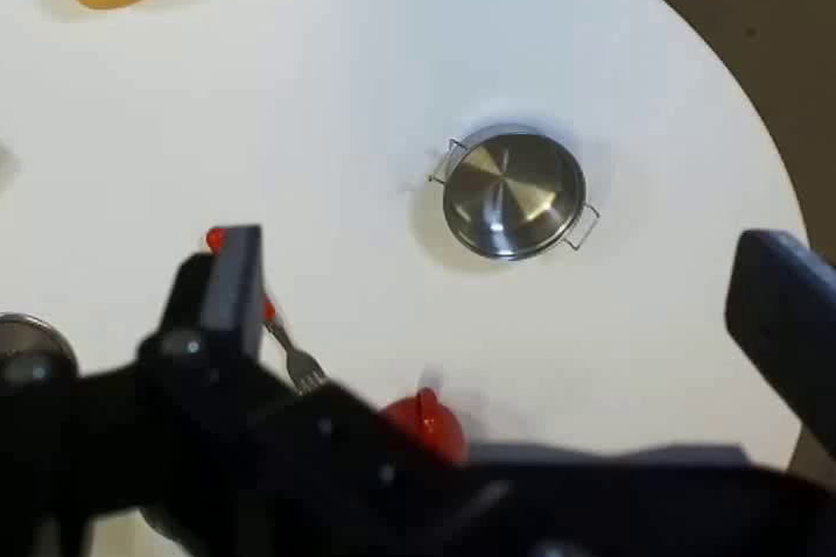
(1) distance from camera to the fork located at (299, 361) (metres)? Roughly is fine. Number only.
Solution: 0.69
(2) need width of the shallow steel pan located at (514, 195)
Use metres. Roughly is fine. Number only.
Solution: 0.10
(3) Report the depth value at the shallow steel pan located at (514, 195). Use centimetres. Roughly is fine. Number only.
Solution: 61
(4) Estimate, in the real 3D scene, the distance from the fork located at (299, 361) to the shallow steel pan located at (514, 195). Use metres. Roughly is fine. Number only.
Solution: 0.22
